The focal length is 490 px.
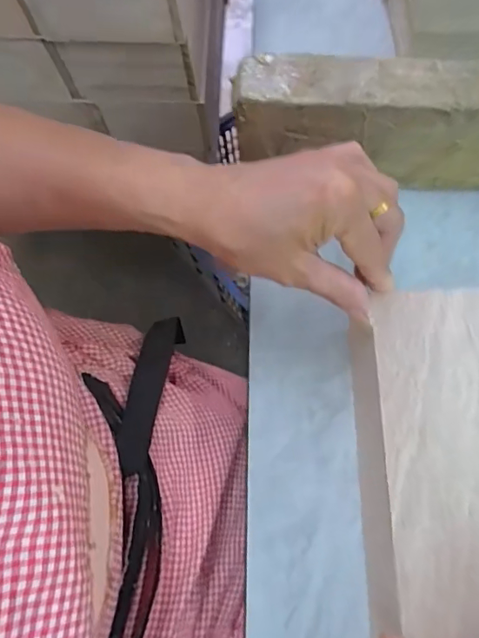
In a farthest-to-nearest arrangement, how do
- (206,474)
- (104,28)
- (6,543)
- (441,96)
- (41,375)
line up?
1. (104,28)
2. (206,474)
3. (441,96)
4. (41,375)
5. (6,543)

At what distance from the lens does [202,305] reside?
113.1 cm

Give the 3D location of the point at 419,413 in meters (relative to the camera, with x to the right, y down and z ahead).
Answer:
(0.100, 0.052, 0.275)

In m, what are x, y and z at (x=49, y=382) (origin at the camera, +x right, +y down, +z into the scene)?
(-0.075, 0.025, 0.200)

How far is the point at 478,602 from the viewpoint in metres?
0.246

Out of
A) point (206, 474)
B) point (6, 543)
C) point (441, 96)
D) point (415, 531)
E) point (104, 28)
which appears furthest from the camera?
point (104, 28)

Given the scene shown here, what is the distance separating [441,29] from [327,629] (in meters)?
0.448

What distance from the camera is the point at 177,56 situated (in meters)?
0.455

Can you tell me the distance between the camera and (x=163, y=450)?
14.40 inches

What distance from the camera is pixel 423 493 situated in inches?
10.32

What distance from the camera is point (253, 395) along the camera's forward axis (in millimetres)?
374

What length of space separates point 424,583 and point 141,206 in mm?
239

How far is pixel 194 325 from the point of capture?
3.594 ft

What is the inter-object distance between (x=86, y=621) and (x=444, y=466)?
185 mm

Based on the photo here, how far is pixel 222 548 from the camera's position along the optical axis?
379 mm

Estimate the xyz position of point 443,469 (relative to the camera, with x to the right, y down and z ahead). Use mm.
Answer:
(109, 80, 266)

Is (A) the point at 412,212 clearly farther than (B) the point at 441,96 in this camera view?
Yes

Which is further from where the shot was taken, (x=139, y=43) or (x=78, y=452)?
(x=139, y=43)

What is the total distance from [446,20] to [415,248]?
0.184 meters

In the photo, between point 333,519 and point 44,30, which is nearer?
point 333,519

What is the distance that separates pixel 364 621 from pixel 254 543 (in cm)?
8.3

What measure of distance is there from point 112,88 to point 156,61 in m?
0.065

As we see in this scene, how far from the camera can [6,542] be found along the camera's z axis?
0.165 metres
